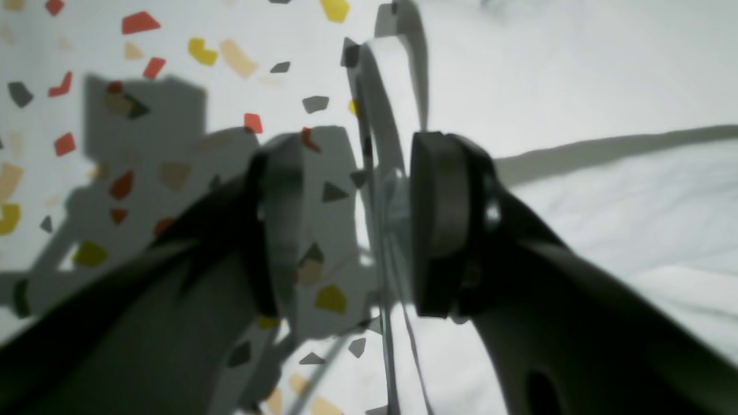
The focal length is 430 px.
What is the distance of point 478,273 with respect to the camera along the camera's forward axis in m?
0.086

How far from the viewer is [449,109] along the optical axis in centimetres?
16.4

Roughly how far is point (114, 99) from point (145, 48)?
0.023m

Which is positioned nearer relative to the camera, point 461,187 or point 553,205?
point 461,187

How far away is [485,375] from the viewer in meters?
0.177

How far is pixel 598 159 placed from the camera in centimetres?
17.2

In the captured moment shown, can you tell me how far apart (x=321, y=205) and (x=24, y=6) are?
14.0cm

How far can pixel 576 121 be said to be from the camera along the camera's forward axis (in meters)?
0.175

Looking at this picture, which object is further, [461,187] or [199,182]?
[199,182]

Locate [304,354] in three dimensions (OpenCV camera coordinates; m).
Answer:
(-0.026, 0.059, 0.174)

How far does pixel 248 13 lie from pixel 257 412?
16.0 centimetres

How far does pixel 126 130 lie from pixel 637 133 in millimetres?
207

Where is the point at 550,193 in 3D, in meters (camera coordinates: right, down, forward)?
(0.072, -0.006, 0.169)

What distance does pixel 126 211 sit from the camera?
0.168 metres

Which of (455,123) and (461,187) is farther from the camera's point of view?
(455,123)

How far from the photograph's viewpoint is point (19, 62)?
0.164m

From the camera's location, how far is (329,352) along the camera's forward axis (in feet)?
0.574

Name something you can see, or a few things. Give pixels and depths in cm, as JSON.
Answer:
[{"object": "T-shirt", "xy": [645, 66], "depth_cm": 18.0}]
